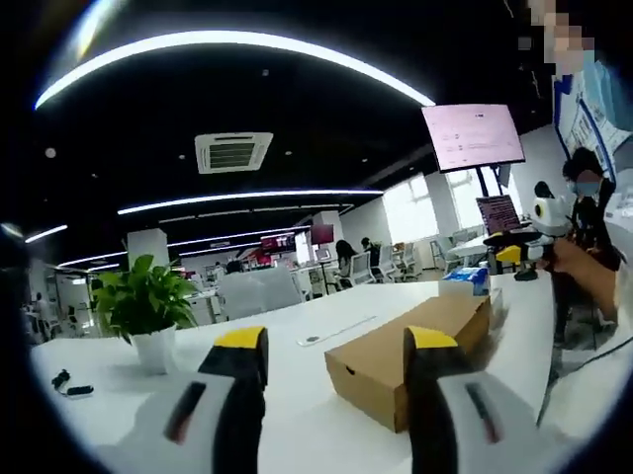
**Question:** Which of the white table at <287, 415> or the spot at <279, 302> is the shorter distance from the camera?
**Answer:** the white table at <287, 415>

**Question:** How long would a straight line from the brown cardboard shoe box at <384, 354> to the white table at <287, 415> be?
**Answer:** ~7.6in

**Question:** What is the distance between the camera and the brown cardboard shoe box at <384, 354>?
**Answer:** ~9.9in

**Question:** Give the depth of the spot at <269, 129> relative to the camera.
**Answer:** ~88.9in

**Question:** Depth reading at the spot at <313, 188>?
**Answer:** ~178.2in

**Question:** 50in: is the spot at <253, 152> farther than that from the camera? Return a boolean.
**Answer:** true

